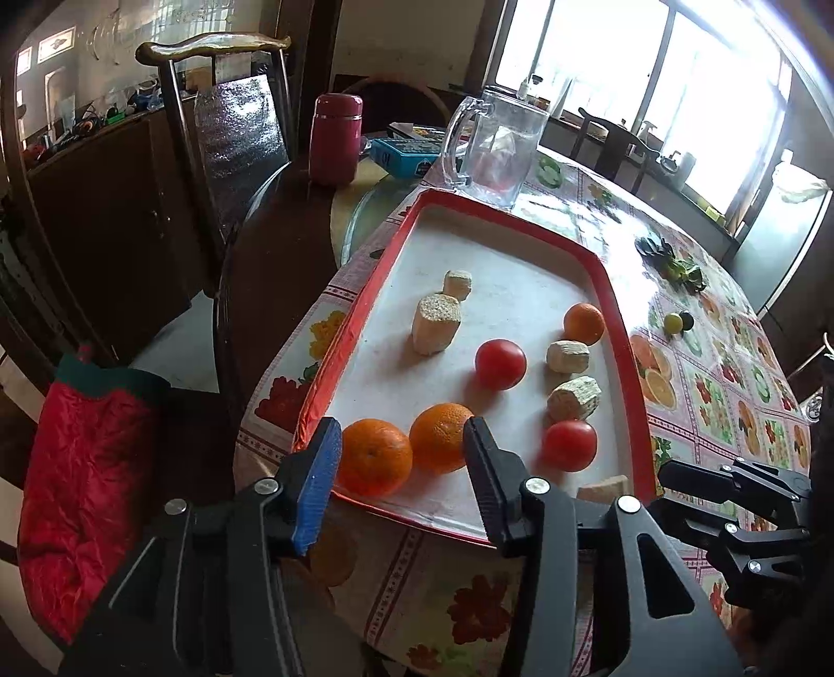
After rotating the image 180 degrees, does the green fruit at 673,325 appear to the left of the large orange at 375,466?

Yes.

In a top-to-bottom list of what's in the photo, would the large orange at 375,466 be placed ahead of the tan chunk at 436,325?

No.

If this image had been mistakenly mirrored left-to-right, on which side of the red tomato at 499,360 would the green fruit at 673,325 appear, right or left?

Left.

